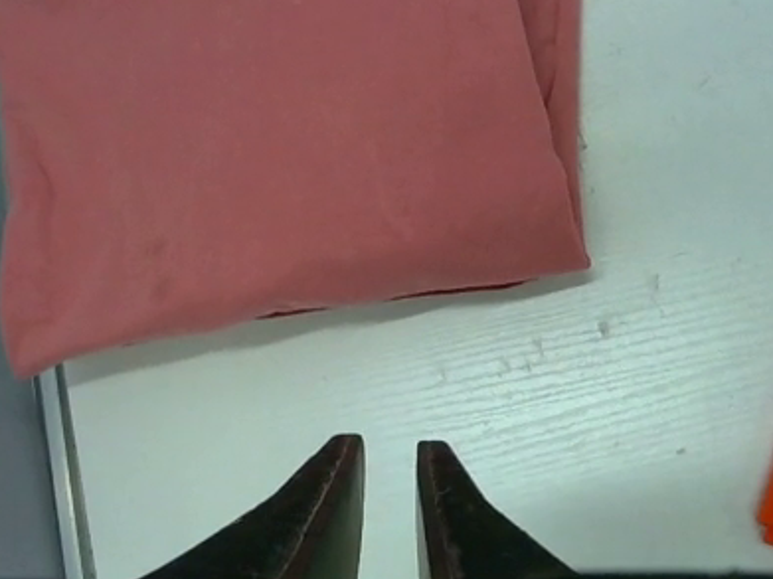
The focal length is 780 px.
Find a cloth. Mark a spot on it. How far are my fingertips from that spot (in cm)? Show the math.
Where the fingertips would meet: pixel (388, 452), depth ≈ 14.9 cm
Cloth: pixel (291, 95), depth ≈ 33.2 cm
Ahead = object depth - fingertip depth = 33.2 - 14.9 = 18.3 cm
Right of the fingertips ≈ -4.9 cm
Down from the fingertips ≈ -13.3 cm
Total distance = √(ahead² + right² + down²) = √(18.3² + (-4.9)² + (-13.3)²) = 23.1 cm
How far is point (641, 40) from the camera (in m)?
0.354
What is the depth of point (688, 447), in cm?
33.0
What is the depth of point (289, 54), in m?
0.335
